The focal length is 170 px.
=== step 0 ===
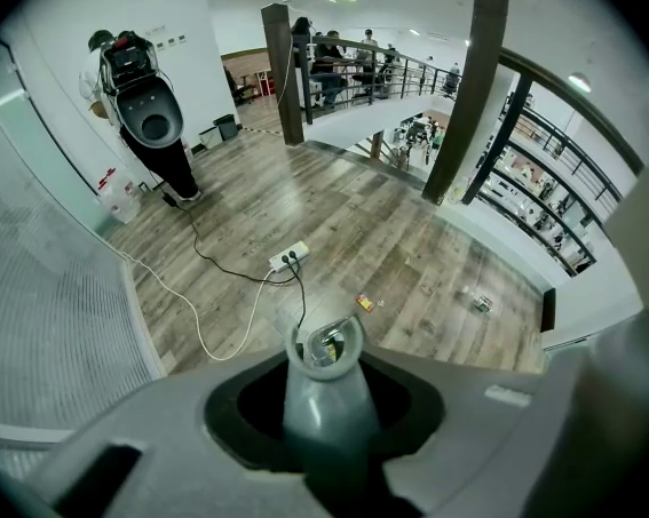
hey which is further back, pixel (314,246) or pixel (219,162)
pixel (219,162)
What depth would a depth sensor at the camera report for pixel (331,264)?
approximately 869 millimetres
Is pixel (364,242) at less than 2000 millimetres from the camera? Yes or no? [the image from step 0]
yes
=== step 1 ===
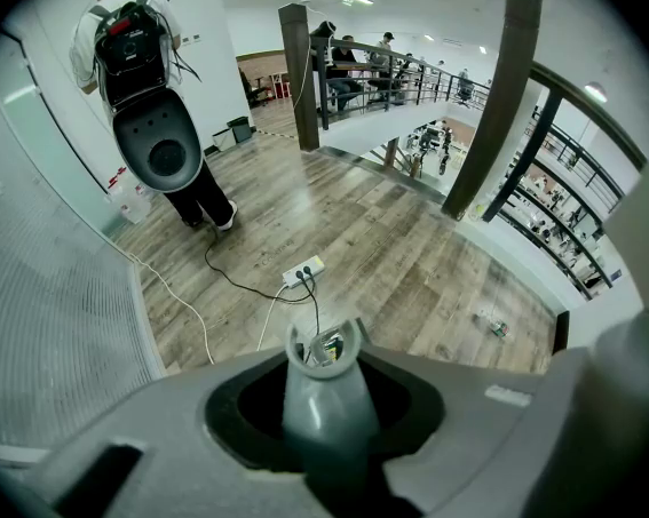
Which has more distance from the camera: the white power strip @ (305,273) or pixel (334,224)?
pixel (334,224)
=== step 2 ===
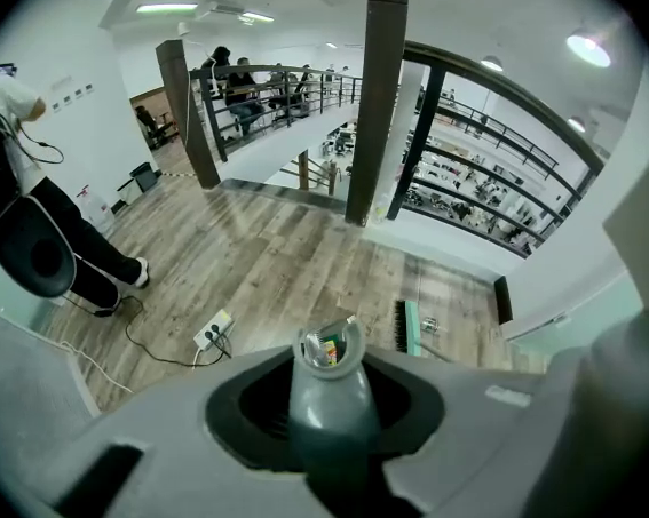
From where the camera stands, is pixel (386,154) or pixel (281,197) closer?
pixel (386,154)
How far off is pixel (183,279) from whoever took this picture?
approximately 851 millimetres
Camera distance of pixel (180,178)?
approximately 1603 millimetres
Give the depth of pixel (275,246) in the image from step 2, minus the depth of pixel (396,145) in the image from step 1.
-1791 millimetres
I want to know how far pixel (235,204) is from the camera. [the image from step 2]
approximately 1268 millimetres
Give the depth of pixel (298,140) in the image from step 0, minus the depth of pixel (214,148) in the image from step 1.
-284 millimetres
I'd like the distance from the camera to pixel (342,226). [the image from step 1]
approximately 1011 millimetres
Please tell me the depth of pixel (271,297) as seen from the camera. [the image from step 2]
approximately 829 millimetres
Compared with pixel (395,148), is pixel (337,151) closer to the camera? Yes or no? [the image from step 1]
yes
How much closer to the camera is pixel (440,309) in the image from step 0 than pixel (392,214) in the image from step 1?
327 millimetres
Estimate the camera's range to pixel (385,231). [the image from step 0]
approximately 969 millimetres
